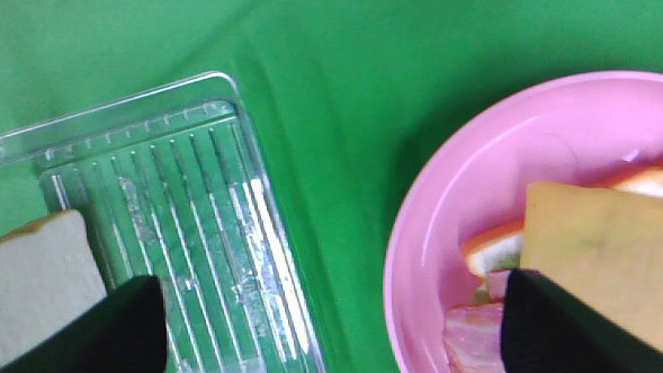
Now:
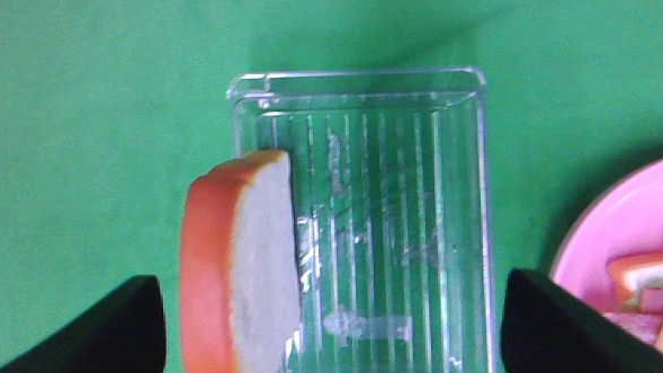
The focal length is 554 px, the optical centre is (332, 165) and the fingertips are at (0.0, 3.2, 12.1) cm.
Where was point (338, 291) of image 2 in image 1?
[177, 348]
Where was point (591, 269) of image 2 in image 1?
[445, 257]
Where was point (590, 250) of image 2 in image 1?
[437, 235]
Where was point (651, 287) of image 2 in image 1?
[496, 269]
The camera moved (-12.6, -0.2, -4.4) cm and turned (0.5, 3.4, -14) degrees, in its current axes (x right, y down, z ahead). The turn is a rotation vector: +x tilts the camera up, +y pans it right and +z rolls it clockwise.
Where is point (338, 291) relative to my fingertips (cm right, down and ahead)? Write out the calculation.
Match in image 1: (177, 348)
Lens distortion: small
Corrected for the turn = (177, 348) rotated by (-0.5, -3.4, 14) degrees = (99, 309)
Shift in x = 99 - 338 = -239 px
Pixels from centre = 99 - 332 = -233 px
Depth = (focal length · move right - pixels from centre · move ahead) / shift = (554 · (-12.6) - (-233) · (-4.4)) / (-239) = (-6980.4 - 1025.2) / (-239) = -8005.6 / (-239) = 33.5 cm
Right of the camera = (x - centre x) · depth / focal length = (338 - 332) · 33.5 / 554 = 0.4 cm
Down from the camera = (y - centre y) · depth / focal length = (291 - 165) · 33.5 / 554 = 7.6 cm
From the fingertips = (right, down, depth) - fingertips = (0.4, 7.6, 33.5) - (0.0, 3.2, 12.1) = (0.4, 4.4, 21.4) cm
Between the fingers? no
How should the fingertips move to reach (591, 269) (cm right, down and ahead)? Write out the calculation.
Match in image 1: (445, 257)
Lens distortion: small
Corrected for the turn = (445, 257) rotated by (-0.5, -3.4, 14) degrees = (386, 282)
Shift in x = 386 - 591 = -205 px
Pixels from centre = 386 - 332 = 54 px
Depth = (focal length · move right - pixels from centre · move ahead) / shift = (554 · (-12.6) - 54 · (-4.4)) / (-205) = (-6980.4 - (-237.6)) / (-205) = -6742.8 / (-205) = 32.9 cm
Right of the camera ≈ 15.2 cm
Down from the camera ≈ 6.1 cm
From the fingertips = (right, down, depth) - fingertips = (15.2, 6.1, 32.9) - (0.0, 3.2, 12.1) = (15.2, 2.9, 20.8) cm
Between the fingers? no
